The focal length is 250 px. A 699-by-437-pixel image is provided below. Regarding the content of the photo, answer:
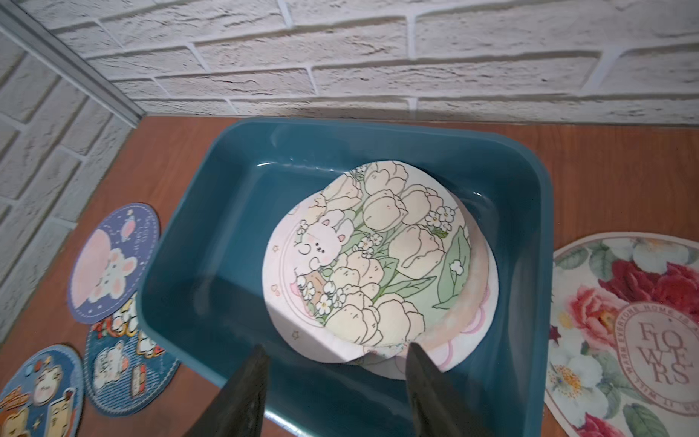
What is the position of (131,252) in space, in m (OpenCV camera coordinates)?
(-0.338, 0.049, 0.378)

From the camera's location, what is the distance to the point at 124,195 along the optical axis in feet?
1.44

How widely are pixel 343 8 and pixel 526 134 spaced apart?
0.23m

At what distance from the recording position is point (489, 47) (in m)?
0.24

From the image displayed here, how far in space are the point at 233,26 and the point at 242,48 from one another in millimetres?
25

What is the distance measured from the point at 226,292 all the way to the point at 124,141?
19.36 inches

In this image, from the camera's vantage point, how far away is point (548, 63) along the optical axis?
24.0cm

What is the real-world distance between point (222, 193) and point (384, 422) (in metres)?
0.30

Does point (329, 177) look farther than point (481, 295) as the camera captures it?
Yes

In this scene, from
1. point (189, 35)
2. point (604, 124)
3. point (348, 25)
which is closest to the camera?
point (348, 25)

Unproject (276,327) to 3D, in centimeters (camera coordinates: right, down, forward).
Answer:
(-8.0, 10.9, 27.1)

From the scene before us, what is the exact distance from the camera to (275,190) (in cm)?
34.2

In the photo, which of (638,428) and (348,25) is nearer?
(638,428)

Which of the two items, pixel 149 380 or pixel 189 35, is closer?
pixel 149 380

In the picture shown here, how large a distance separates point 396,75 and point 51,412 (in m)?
0.58

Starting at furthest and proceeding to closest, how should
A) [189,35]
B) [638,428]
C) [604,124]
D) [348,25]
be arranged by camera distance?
[189,35] > [604,124] > [348,25] > [638,428]

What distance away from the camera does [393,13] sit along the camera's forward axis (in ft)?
0.76

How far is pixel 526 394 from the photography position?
0.524 feet

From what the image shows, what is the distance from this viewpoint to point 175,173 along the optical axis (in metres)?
0.42

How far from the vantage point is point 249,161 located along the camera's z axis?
1.168 ft

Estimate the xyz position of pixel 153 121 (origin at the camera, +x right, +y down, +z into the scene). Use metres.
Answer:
(-0.400, -0.183, 0.499)

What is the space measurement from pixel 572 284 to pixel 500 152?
0.401 ft

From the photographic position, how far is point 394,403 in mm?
227
